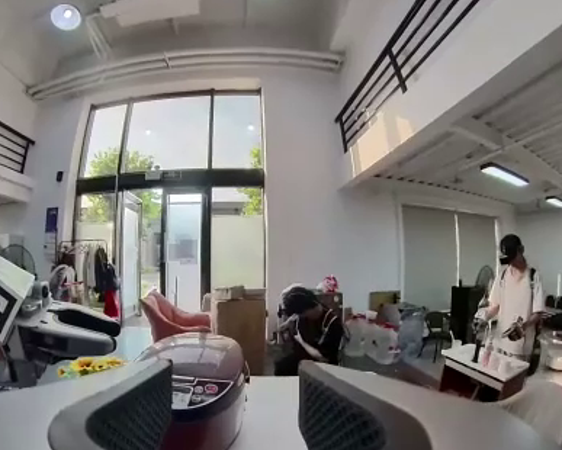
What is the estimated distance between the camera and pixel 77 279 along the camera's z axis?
2.45 meters

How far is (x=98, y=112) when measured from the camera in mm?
3323

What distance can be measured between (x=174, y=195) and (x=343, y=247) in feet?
9.33

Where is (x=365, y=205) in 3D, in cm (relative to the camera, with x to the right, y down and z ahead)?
(138.4, -33.5, 365.8)

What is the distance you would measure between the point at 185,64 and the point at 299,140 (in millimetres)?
2453

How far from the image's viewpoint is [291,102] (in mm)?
3722

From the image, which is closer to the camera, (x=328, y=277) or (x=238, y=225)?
(x=328, y=277)

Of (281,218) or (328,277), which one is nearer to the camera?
(328,277)

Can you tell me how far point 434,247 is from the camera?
3895 millimetres

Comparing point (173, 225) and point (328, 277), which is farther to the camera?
point (173, 225)

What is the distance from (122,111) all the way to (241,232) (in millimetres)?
3391

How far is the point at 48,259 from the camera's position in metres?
2.41

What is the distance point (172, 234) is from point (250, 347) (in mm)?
2201

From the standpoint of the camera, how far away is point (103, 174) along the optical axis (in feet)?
10.31

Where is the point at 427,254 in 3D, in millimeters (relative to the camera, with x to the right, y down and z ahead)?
(2725, 472, 3836)

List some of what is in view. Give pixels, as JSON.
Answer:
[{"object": "cooker", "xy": [196, 392]}]

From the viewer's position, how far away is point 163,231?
10.442 ft

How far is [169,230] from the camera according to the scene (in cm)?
324.6
